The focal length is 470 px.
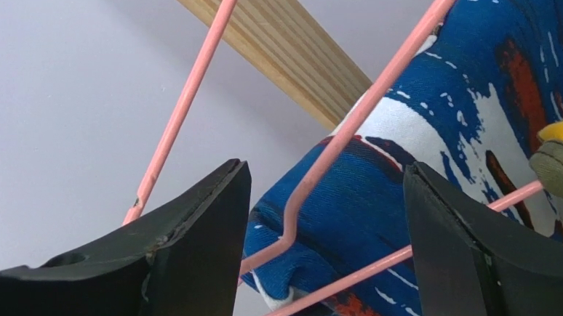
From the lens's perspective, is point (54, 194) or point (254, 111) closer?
point (54, 194)

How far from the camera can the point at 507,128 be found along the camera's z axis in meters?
0.243

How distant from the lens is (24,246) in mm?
340

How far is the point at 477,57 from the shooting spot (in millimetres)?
226

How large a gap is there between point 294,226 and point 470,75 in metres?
0.116

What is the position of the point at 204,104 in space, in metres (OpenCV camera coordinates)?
(-0.062, -0.044, 0.388)

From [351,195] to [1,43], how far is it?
236 millimetres

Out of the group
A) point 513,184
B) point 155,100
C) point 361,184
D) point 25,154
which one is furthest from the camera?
point 155,100

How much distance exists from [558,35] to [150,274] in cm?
26.9

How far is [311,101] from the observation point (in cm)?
30.2

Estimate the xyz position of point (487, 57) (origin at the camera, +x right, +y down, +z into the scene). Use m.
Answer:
(0.106, -0.052, 0.229)

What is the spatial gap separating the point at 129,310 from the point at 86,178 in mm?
307

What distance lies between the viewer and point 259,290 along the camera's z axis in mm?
197

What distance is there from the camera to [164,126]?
1.227ft

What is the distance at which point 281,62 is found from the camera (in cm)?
28.0

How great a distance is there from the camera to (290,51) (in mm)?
281

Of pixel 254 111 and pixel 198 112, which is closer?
pixel 198 112

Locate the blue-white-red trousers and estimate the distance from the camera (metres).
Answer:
(479, 91), 0.229 metres

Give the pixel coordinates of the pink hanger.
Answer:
[194,83]
